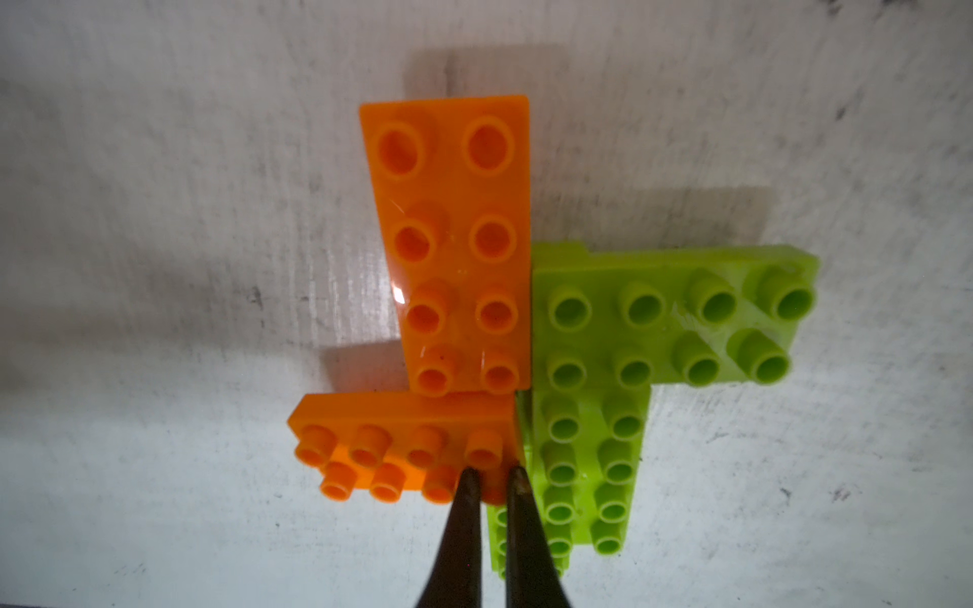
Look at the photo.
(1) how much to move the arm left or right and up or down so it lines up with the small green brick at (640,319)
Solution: right 3.3 cm and up 5.0 cm
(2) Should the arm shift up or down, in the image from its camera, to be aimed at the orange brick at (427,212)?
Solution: up
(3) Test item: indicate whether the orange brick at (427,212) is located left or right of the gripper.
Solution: left
